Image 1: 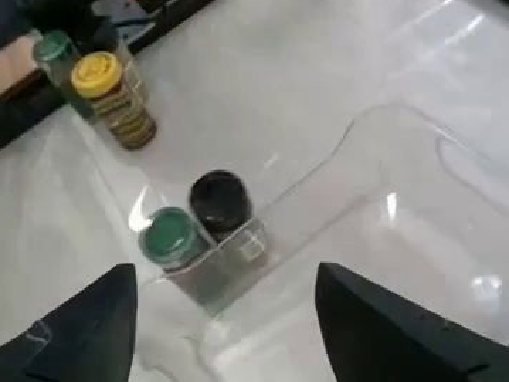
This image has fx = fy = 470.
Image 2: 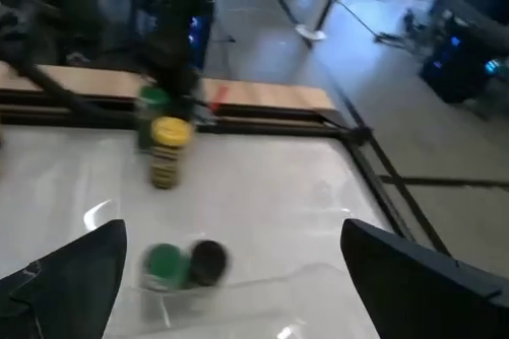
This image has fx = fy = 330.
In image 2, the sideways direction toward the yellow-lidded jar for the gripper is left.
